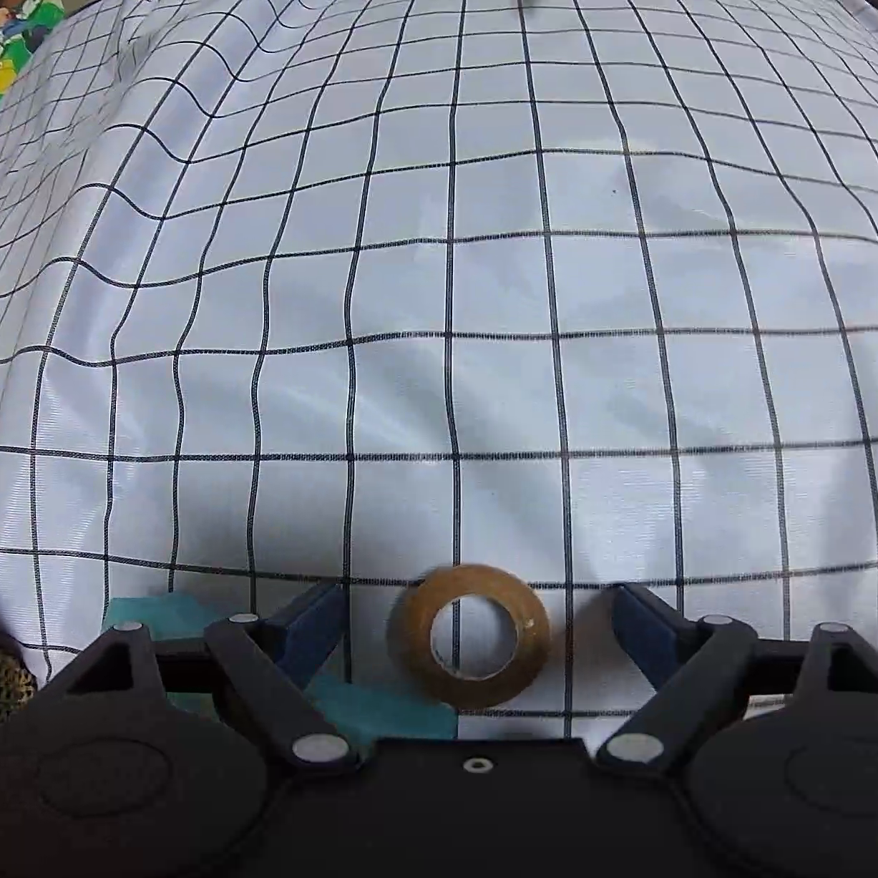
Before I do anything, I need to know how wide the brown tape roll is. [inches] about 1.7 in
Check which of the cloth near x=282, y=295 and the brown tape roll is farther from the camera. the cloth
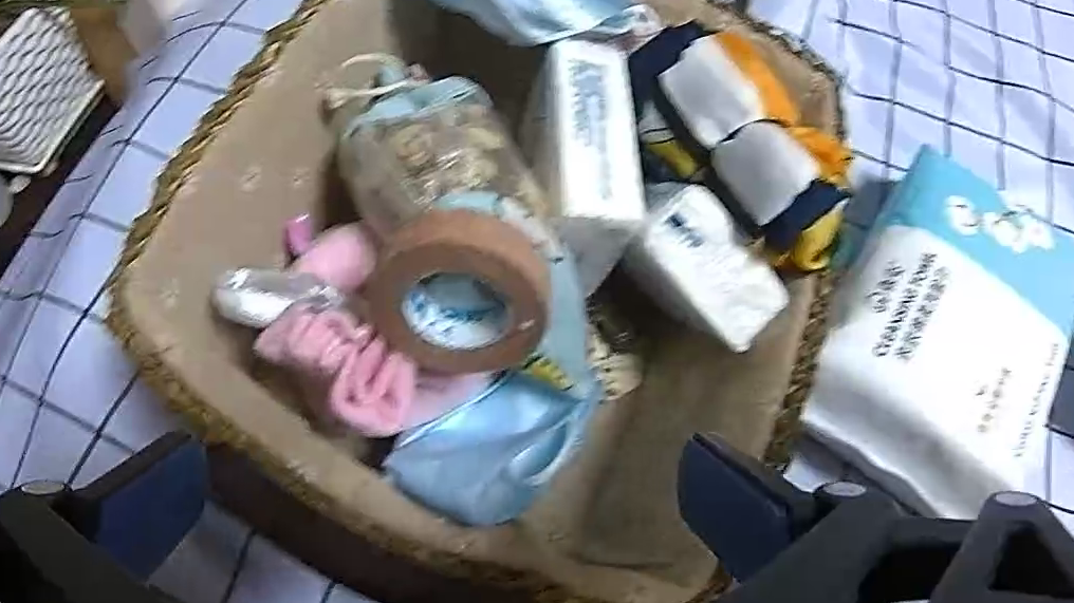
Before I do anything, I need to know how wide the tape roll is. [inches] about 1.6 in
Check which of the woven basket near x=16, y=106 and the tape roll is farther from the camera. the woven basket
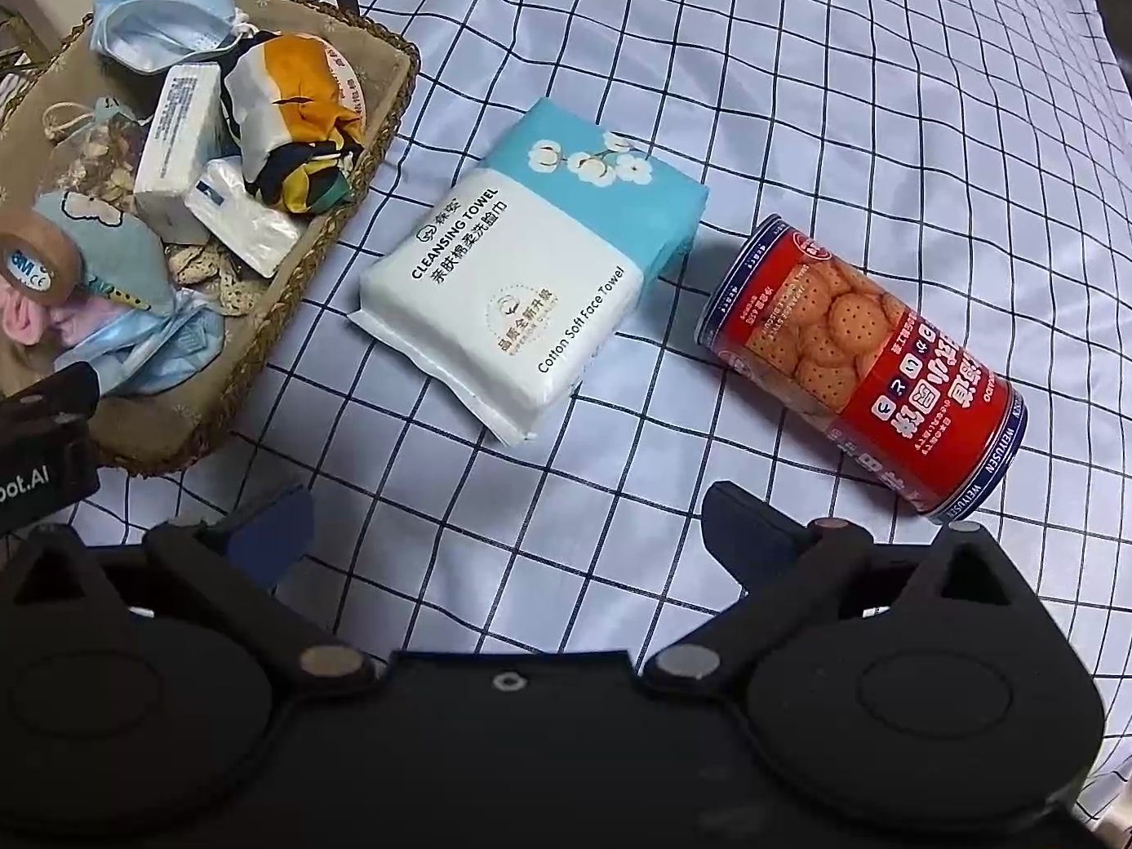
Check which of the red biscuit can and the teal pack near x=630, y=199 is farther from the camera. the teal pack
